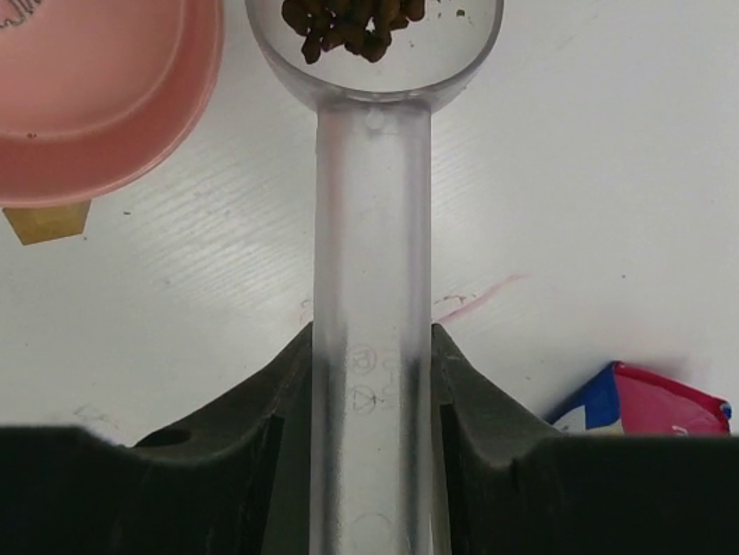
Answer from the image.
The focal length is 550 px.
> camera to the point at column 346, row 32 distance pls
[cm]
11.6
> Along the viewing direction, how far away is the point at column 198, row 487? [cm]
4.8
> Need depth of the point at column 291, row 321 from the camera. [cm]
31.5
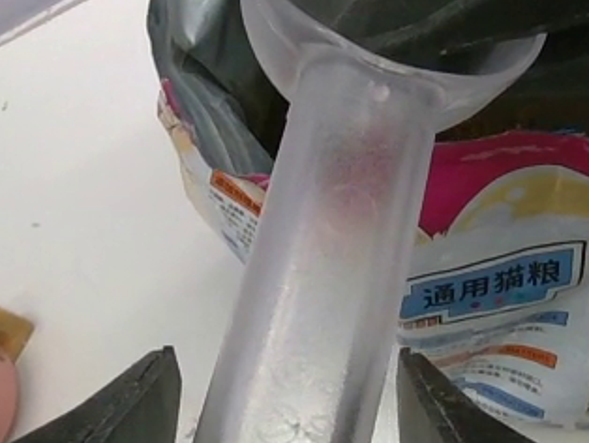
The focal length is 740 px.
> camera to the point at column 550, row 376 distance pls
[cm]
30.3
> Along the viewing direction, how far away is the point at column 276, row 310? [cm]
12.3
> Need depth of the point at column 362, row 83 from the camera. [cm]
13.9
